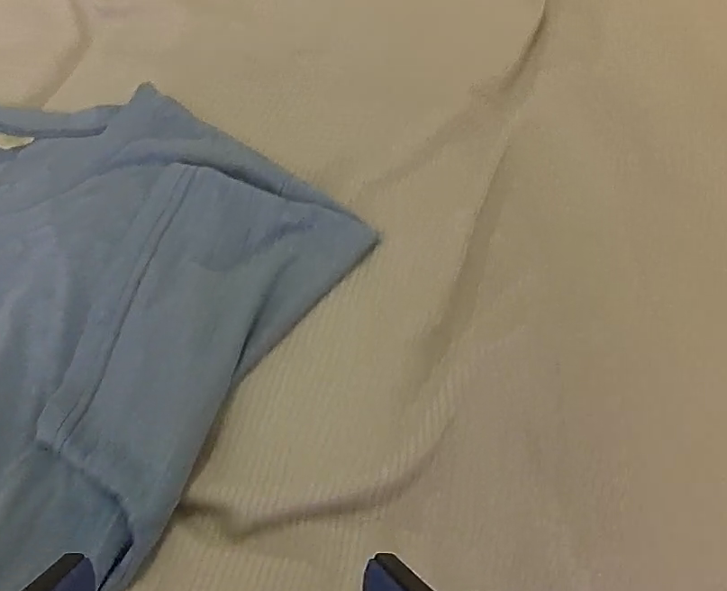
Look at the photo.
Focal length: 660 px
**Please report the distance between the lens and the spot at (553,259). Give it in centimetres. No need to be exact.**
It's 27 centimetres away.

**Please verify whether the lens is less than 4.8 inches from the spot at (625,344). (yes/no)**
No.

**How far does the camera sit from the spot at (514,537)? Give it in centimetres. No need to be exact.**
It's 22 centimetres away.

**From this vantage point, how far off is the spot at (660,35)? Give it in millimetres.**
It's roughly 321 millimetres from the lens.

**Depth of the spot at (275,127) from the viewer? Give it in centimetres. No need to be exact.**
Roughly 34 centimetres.

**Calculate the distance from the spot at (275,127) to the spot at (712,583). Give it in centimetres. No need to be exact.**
Close to 29 centimetres.

